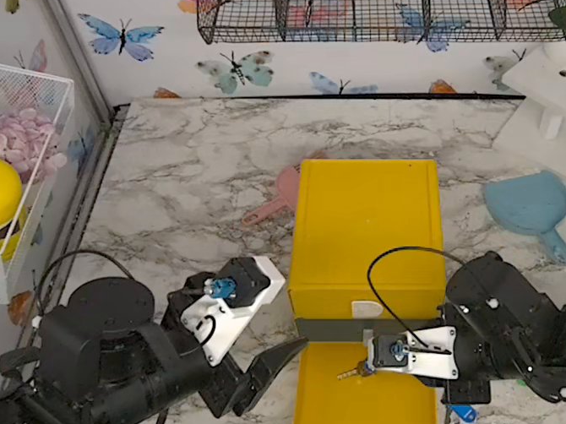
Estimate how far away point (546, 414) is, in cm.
87.4
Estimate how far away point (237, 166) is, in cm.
115.4
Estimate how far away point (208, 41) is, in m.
0.962
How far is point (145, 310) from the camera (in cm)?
44.5
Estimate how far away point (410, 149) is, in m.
1.182
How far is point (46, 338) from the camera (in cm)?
42.5
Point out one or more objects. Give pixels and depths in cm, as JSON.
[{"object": "pink flower bunch", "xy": [26, 138], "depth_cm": 70.4}]
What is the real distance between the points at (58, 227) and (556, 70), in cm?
90.3
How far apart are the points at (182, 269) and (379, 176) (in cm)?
38.7
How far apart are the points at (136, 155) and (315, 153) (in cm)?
33.2
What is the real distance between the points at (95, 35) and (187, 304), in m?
0.765
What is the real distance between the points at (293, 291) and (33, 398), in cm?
33.1
